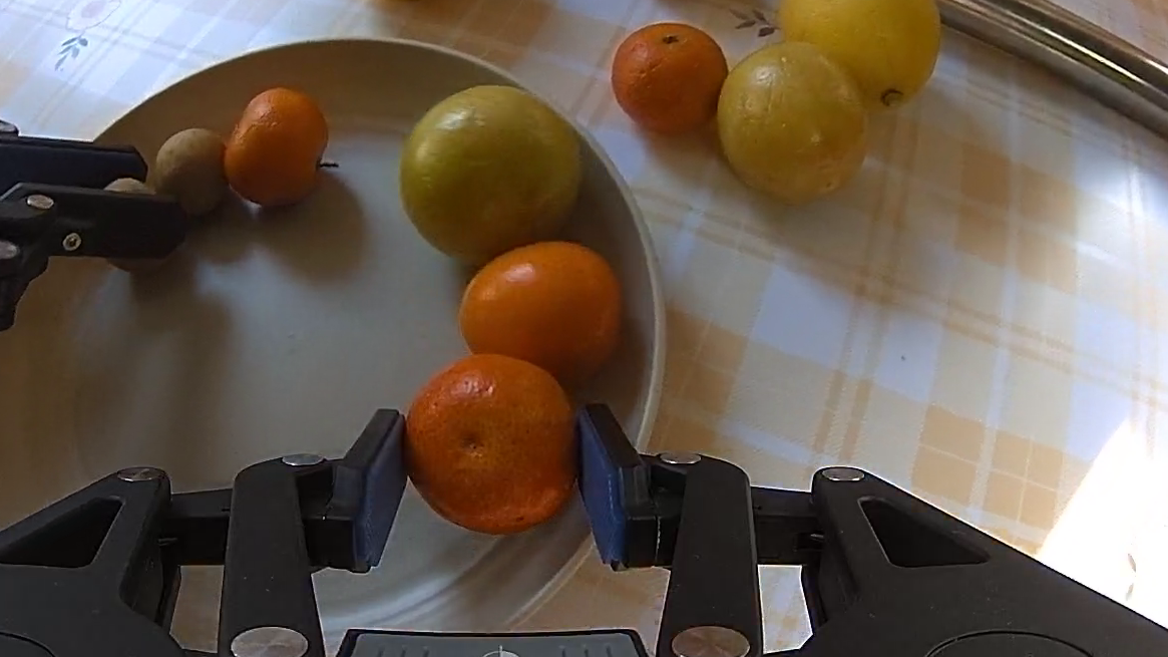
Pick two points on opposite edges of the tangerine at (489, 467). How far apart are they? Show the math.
Actual size ≈ 3.3 cm
Endpoints: (489, 354), (489, 533)
Apparent size = 533 - 354 = 179 px
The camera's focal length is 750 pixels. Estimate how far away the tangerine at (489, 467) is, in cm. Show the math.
Depth = focal length * actual size / apparent size = 750 * 3.3 / 179 = 13.8 cm
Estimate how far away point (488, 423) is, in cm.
13.0
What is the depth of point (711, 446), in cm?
18.4
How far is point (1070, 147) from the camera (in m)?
0.220
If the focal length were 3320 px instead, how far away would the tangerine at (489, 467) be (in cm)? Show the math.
Depth = focal length * actual size / apparent size = 3320 * 3.3 / 179 = 61.2 cm
